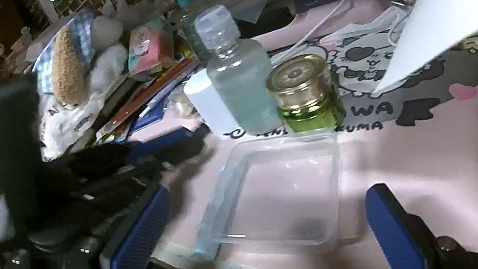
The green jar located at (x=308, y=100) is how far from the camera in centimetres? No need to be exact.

around 18 centimetres

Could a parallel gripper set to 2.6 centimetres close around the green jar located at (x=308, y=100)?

no

